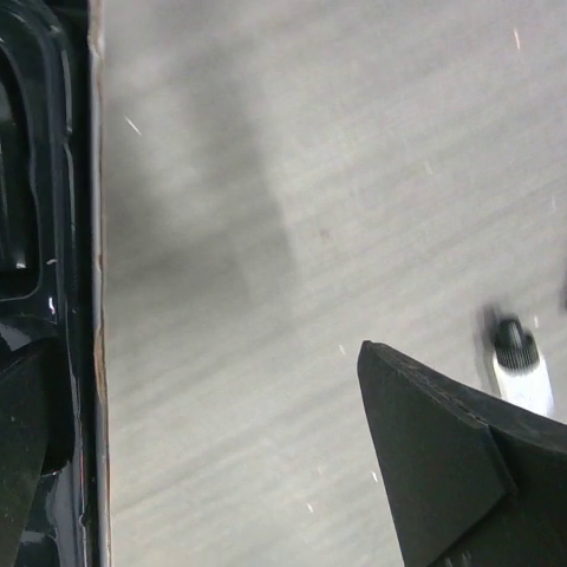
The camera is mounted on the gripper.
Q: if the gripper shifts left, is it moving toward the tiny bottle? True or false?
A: False
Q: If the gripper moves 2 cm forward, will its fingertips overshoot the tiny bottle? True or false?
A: False
